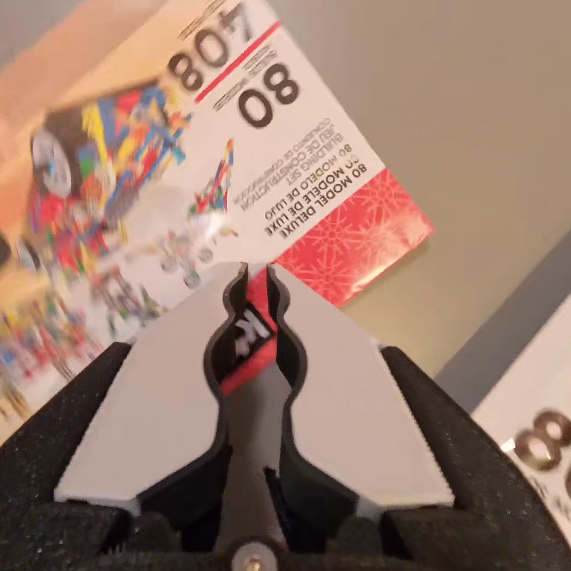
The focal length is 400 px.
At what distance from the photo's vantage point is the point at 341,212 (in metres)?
0.160

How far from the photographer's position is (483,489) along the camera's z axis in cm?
6.5

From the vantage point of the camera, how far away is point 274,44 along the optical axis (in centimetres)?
16.2

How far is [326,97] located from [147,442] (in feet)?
0.470

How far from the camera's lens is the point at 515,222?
166 mm

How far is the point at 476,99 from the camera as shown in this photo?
6.58 inches

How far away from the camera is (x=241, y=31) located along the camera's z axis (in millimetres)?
161

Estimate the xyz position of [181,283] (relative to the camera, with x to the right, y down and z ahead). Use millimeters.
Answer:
(-41, 0, 153)

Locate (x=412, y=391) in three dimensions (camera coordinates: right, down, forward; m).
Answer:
(0.026, 0.022, 0.084)

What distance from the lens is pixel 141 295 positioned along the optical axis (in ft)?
0.499

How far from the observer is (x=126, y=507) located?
59mm

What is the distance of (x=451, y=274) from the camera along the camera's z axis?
162 millimetres

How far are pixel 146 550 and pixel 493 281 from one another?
0.154 meters

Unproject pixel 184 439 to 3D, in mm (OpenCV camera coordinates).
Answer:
(-18, 28, 70)
